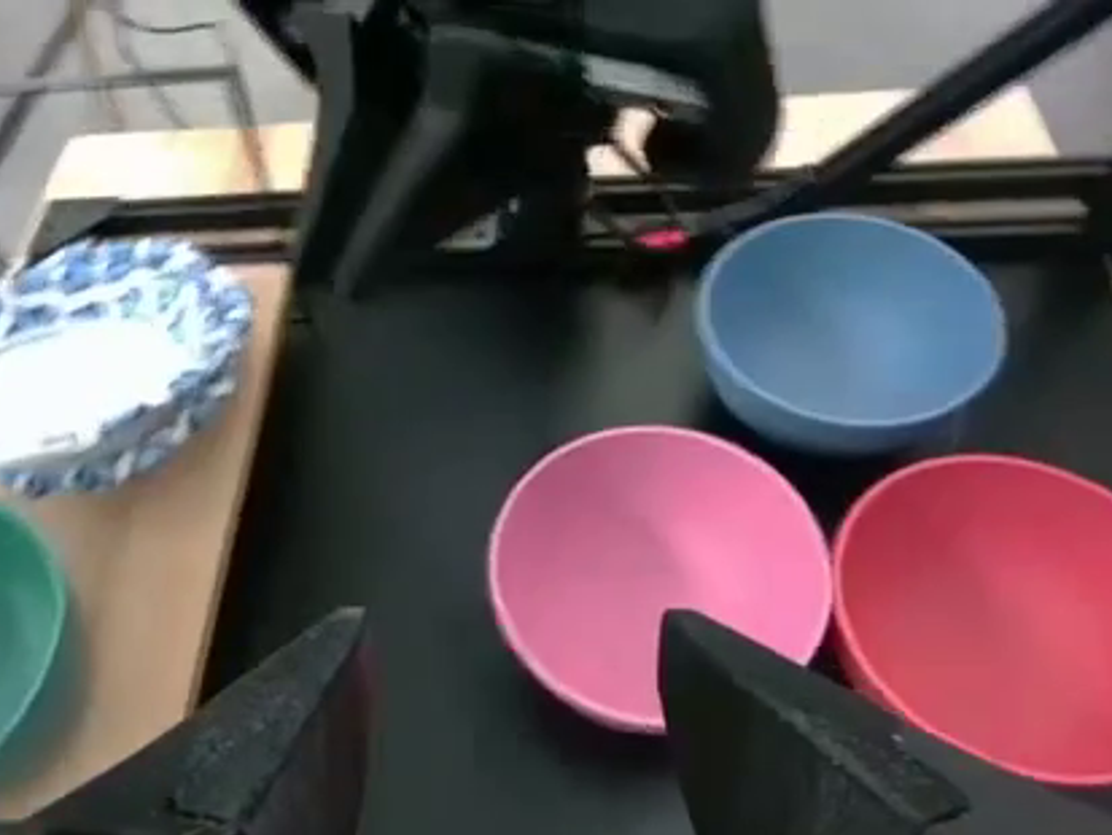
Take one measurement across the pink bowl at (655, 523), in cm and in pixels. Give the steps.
Physical size ≈ 14.9 cm
Opposite edges: (508, 638), (799, 498)
Size in the image = √((799 − 508)² + (638 − 498)²) = 323 px
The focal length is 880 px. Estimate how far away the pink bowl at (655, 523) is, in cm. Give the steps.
Distance from the camera = focal length × physical size ÷ size in the image = 880 × 14.9 ÷ 323 = 40.6 cm
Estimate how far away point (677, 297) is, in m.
0.568
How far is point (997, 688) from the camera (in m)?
0.405
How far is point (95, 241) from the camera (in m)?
0.656
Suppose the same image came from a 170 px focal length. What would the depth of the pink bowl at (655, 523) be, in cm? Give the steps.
Distance from the camera = focal length × physical size ÷ size in the image = 170 × 14.9 ÷ 323 = 7.8 cm
